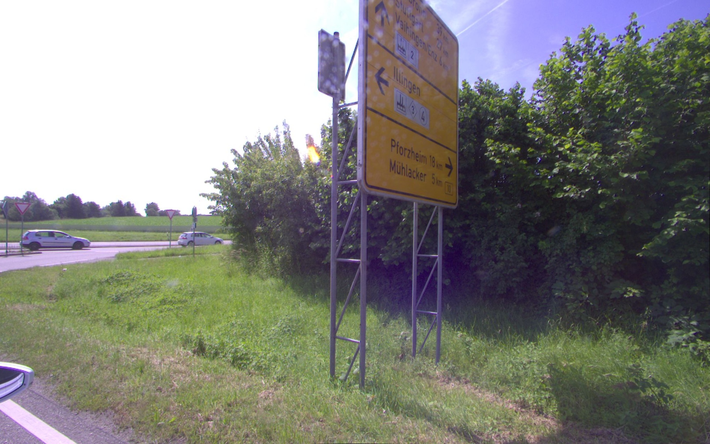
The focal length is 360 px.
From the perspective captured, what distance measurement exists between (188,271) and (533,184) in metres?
11.1

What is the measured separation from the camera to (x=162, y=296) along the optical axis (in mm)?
8714

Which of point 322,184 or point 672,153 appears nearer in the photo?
point 672,153

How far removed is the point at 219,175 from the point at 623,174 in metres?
14.5

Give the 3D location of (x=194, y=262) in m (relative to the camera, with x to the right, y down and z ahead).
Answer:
(-8.01, 1.62, 18.04)

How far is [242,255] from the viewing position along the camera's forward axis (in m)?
13.1

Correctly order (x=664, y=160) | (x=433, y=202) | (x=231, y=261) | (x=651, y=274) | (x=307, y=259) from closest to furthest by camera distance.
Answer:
(x=433, y=202) → (x=664, y=160) → (x=651, y=274) → (x=307, y=259) → (x=231, y=261)

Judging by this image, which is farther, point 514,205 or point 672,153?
point 514,205

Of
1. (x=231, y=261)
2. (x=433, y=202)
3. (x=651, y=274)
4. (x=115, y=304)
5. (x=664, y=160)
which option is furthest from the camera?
(x=231, y=261)

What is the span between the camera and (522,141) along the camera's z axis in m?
7.64

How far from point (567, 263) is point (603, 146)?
2171 mm

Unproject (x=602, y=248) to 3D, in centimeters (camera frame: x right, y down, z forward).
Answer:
(422, 32, 620)

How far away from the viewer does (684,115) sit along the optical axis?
5448 mm

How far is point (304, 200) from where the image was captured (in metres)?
10.8

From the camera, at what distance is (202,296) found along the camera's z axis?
9183mm

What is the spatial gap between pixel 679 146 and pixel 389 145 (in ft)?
15.3

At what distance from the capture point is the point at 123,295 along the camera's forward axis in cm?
958

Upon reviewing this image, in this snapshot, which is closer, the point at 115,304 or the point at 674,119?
the point at 674,119

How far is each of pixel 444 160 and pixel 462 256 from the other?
3835 mm

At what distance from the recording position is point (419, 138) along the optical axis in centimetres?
462

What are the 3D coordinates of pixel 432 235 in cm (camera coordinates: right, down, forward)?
(161, 14, 755)

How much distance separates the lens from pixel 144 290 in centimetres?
992

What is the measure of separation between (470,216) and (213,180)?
38.0 ft
